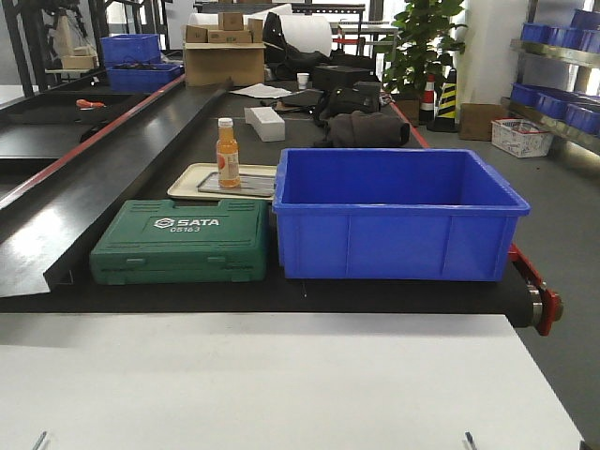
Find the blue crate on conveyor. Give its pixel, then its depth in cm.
(133, 78), 306.1 cm
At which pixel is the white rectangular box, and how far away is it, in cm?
(269, 127), 176.6 cm
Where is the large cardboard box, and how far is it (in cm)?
(205, 64), 265.7 cm
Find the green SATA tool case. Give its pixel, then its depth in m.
(139, 242), 0.945 m
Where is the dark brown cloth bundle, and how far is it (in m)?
(359, 128), 1.573 m
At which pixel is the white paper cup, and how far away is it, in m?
(302, 78), 2.702 m
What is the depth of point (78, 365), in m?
0.793
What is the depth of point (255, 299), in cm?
92.3
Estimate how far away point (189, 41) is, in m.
2.778
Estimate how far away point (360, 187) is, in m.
1.194
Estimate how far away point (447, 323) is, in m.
0.897
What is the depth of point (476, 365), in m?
0.789
